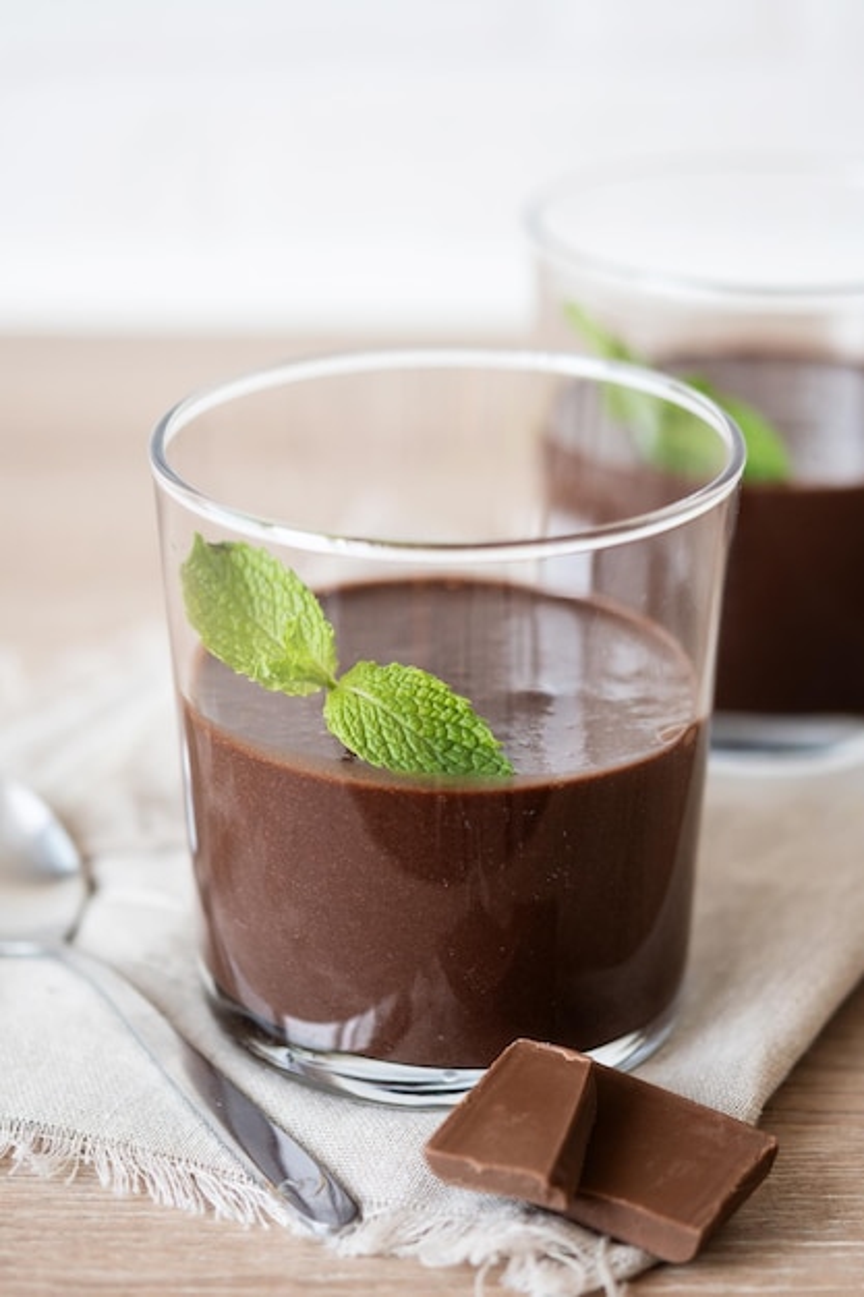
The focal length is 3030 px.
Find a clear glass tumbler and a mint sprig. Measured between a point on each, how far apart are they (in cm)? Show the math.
Clear glass tumbler: pixel (444, 705), depth: about 42.1 cm
Mint sprig: pixel (305, 664), depth: about 43.0 cm
Offset across the image: about 2.1 cm
Depth offset = 43.0 - 42.1 = 0.9 cm
Distance = sqrt(offset across the image^2 + depth offset^2) = sqrt(2.1^2 + 0.9^2) = 2.3 cm
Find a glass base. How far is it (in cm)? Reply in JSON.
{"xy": [405, 1076], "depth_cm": 44.0}
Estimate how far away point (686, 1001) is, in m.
0.472
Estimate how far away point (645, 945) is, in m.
0.449
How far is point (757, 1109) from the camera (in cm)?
44.0
